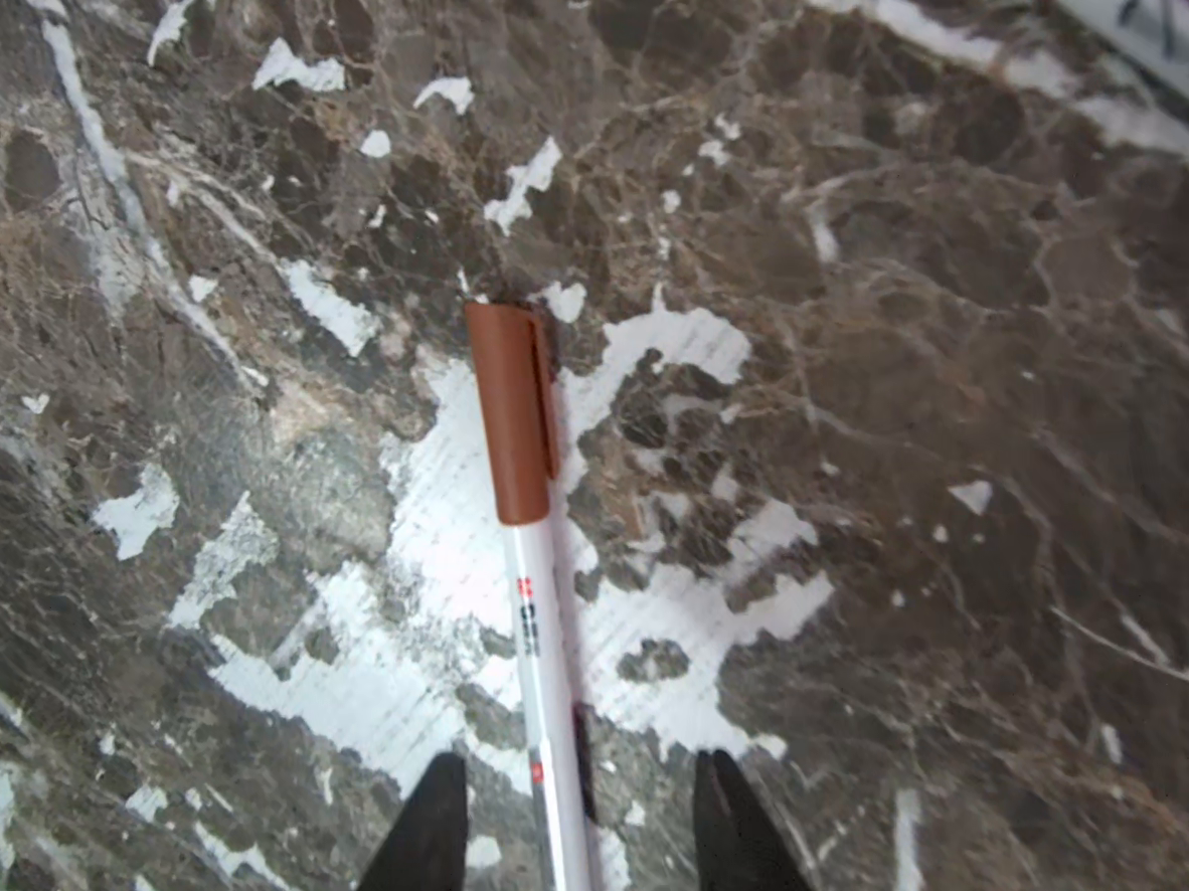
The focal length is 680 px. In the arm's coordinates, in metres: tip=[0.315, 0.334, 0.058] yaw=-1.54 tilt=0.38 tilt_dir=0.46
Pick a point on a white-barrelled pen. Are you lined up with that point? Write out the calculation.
White-barrelled pen: at (542, 641)
Spot straight below the gripper: (606, 570)
Error right in the image ≈ -0.011 m
Error up in the image ≈ -0.010 m
Image right, in the arm's axes = (cos(yaw), sin(yaw)) = (cos(-1.54), sin(-1.54)) = (0.031, -1.000)
Image up, in the arm's axes = (-sin(yaw), cos(yaw)) = (1.000, 0.031)
Move = error right * image right + error up * image up = -0.011 * (0.031, -1.000) + (-0.010) * (1.000, 0.031) = (-0.010, 0.011) m
Goal = tip + move = (0.315, 0.334) + (-0.010, 0.011) = (0.305, 0.345) m
Length of the move = sqrt((-0.010)^2 + 0.011^2) = 0.015 m
Lined up (within 0.02 m)? 0.015 < 0.02, so yes
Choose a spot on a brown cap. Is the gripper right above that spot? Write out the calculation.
Brown cap: at (512, 412)
Spot straight below the gripper: (606, 570)
Error right in the image ≈ -0.018 m
Error up in the image ≈ 0.033 m
Image right, in the arm's axes = (cos(yaw), sin(yaw)) = (cos(-1.54), sin(-1.54)) = (0.031, -1.000)
Image up, in the arm's axes = (-sin(yaw), cos(yaw)) = (1.000, 0.031)
Move = error right * image right + error up * image up = -0.018 * (0.031, -1.000) + 0.033 * (1.000, 0.031) = (0.032, 0.019) m
Goal = tip + move = (0.315, 0.334) + (0.032, 0.019) = (0.347, 0.353) m
Length of the move = sqrt(0.032^2 + 0.019^2) = 0.037 m
Lined up (within 0.02 m)? 0.037 >= 0.02, so no
